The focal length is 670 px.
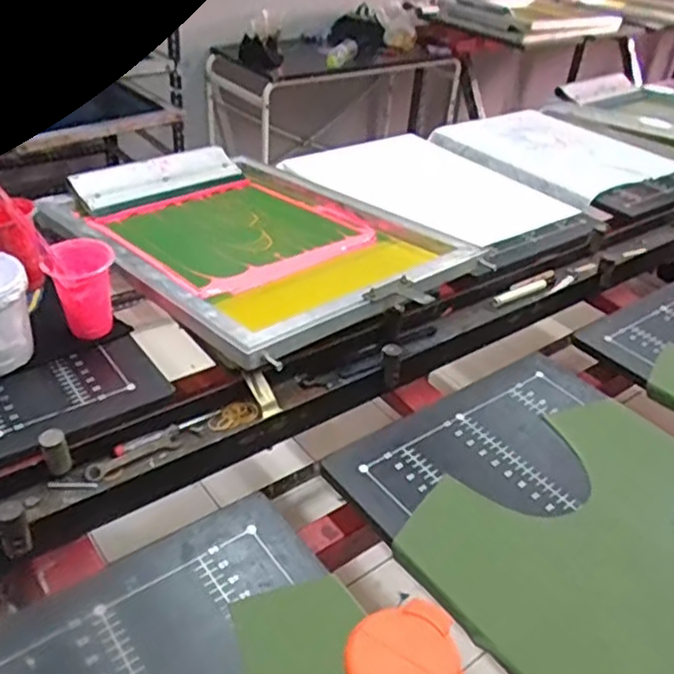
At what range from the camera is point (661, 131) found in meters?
1.608

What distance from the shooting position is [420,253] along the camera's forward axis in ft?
3.480

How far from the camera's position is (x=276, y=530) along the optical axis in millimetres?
683

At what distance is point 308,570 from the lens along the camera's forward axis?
25.85 inches

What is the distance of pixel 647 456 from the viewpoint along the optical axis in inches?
31.63

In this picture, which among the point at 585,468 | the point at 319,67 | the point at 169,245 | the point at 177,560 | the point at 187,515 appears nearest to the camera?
the point at 177,560

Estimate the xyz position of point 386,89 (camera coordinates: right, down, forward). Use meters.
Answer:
(0.198, -0.996, 2.708)

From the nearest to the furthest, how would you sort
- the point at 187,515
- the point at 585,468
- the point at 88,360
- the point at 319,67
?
the point at 585,468, the point at 88,360, the point at 187,515, the point at 319,67

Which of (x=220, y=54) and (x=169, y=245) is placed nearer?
(x=169, y=245)

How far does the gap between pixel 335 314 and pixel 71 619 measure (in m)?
0.455

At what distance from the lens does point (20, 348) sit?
2.771ft

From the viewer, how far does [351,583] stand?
1.455 m

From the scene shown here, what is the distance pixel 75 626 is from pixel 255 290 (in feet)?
1.623

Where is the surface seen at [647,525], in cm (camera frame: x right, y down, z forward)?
(33.6, 20.4, 72.9)

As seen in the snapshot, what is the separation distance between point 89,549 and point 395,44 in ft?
7.244

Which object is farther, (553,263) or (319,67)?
(319,67)

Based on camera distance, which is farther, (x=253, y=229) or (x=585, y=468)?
(x=253, y=229)

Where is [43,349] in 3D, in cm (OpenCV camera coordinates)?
(-38.7, 1.6, 88.6)

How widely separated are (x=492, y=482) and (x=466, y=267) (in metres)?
0.384

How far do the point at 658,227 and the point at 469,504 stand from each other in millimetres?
757

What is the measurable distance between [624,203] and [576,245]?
1.079 feet

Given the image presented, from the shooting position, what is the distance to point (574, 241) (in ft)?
3.868

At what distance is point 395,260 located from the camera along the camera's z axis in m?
1.051
